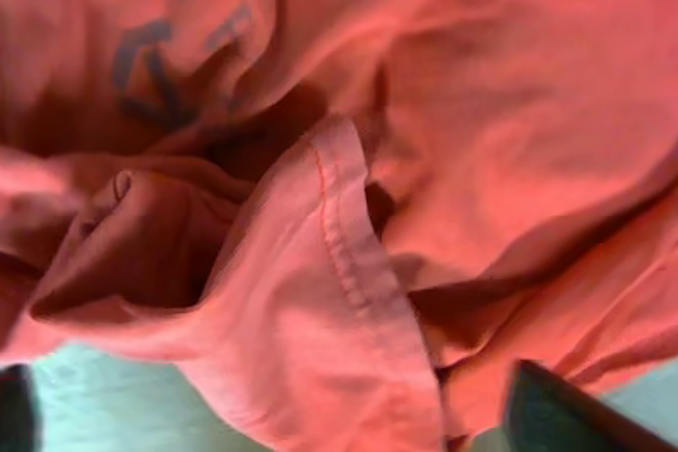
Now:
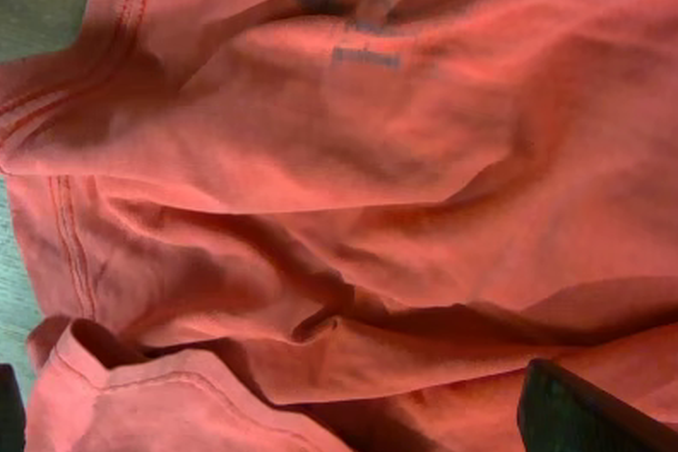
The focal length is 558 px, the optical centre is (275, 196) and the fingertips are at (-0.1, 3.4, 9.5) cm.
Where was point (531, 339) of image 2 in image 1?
[502, 293]
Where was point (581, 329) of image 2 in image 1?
[534, 270]
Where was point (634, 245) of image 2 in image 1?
[550, 188]
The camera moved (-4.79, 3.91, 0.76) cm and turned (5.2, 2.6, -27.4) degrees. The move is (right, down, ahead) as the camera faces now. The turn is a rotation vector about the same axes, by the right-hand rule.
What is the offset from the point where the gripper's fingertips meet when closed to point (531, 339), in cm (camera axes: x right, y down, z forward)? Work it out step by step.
Match in image 1: (502, 293)
Lens distortion: small
Corrected for the turn = (502, 293) rotated by (-5.2, -2.6, 27.4) degrees = (397, 432)
Shift in x = 397 - 531 = -134 px
Pixels from centre = 397 - 275 = 122 px
Depth = (focal length · move right - pixels from centre · move ahead) / shift = (558 · (-4.79) - 122 · 0.76) / (-134) = (-2672.82 - 92.72) / (-134) = -2765.54 / (-134) = 20.6 cm
Right of the camera = (x - centre x) · depth / focal length = (531 - 275) · 20.6 / 558 = 9.5 cm
Down from the camera = (y - centre y) · depth / focal length = (339 - 196) · 20.6 / 558 = 5.3 cm
Offset = (right, down, depth) - fingertips = (9.5, 5.3, 20.6) - (-0.1, 3.4, 9.5) = (9.6, 1.9, 11.1) cm
If I closed now, would that point be between the fingertips? no
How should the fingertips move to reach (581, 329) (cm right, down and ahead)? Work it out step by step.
Match in image 1: (534, 270)
Lens distortion: small
Corrected for the turn = (534, 270) rotated by (-5.2, -2.6, 27.4) degrees = (436, 425)
Shift in x = 436 - 581 = -145 px
Pixels from centre = 436 - 275 = 161 px
Depth = (focal length · move right - pixels from centre · move ahead) / shift = (558 · (-4.79) - 161 · 0.76) / (-145) = (-2672.82 - 122.36) / (-145) = -2795.18 / (-145) = 19.3 cm
Right of the camera = (x - centre x) · depth / focal length = (581 - 275) · 19.3 / 558 = 10.6 cm
Down from the camera = (y - centre y) · depth / focal length = (329 - 196) · 19.3 / 558 = 4.6 cm
Offset = (right, down, depth) - fingertips = (10.6, 4.6, 19.3) - (-0.1, 3.4, 9.5) = (10.7, 1.2, 9.8) cm
If I closed now, would that point be between the fingertips? no
